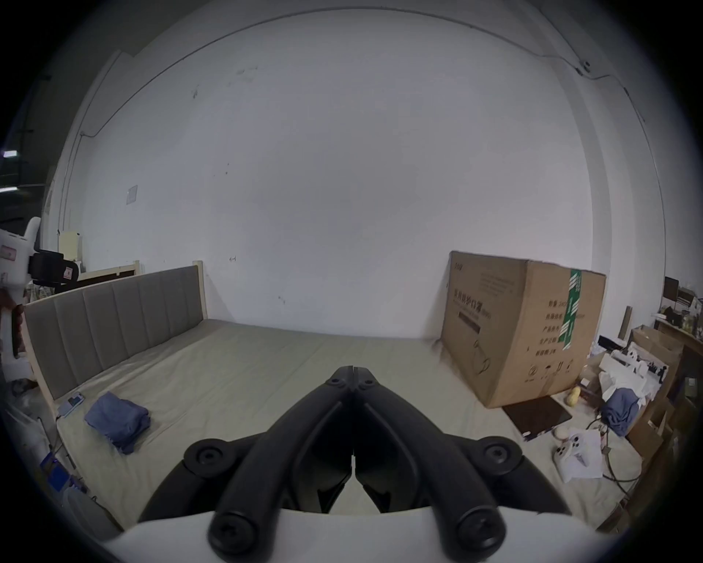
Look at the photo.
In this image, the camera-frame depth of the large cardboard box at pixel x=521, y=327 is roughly 464 mm.
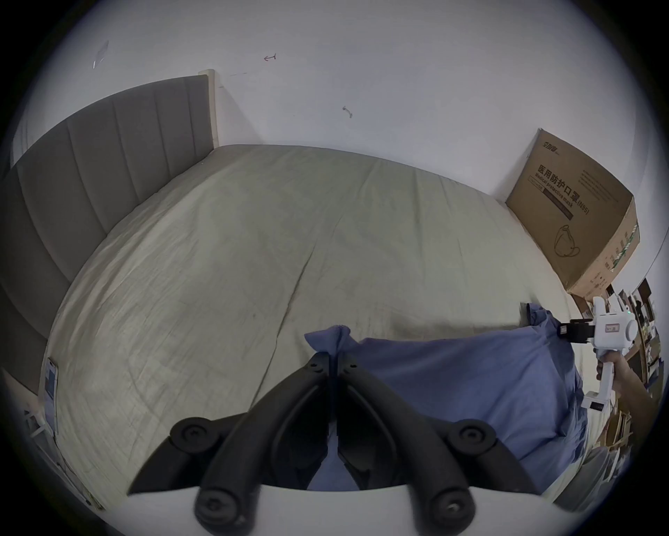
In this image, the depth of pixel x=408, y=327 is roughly 245 mm.
